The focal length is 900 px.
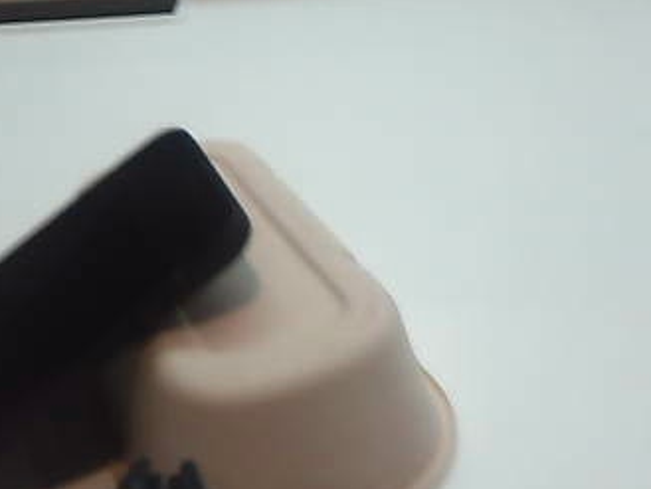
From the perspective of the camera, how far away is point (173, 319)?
290 millimetres

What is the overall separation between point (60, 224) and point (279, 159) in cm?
16.1

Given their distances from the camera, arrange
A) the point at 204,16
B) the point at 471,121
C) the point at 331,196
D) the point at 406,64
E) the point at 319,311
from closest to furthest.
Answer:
the point at 319,311 → the point at 331,196 → the point at 471,121 → the point at 406,64 → the point at 204,16

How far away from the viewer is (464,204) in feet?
1.396

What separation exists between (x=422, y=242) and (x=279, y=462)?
0.158m

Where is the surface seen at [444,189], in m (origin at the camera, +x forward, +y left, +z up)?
(0.438, -0.057, 0.027)

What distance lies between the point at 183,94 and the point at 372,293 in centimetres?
29.1

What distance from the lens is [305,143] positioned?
0.482 m

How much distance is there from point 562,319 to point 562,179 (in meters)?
0.104

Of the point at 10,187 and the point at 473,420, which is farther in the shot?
the point at 10,187

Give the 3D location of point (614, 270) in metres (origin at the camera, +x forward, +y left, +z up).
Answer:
(0.381, -0.117, -0.010)

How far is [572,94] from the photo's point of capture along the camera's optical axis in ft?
1.676

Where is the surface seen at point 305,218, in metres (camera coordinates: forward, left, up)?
(0.332, 0.007, 0.009)

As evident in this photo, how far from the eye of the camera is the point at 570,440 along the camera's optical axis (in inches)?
12.24

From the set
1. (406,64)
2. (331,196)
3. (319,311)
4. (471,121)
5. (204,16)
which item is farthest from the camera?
(204,16)

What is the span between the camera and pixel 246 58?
578mm

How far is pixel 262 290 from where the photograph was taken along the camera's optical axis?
300 mm

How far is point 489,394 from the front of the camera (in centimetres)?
32.9

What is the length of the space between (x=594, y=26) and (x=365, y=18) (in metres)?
0.150

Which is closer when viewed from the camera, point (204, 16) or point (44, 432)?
point (44, 432)

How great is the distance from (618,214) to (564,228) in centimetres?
2.6

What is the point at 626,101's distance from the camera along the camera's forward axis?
49.8 cm

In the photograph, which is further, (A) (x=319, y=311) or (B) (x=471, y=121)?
(B) (x=471, y=121)
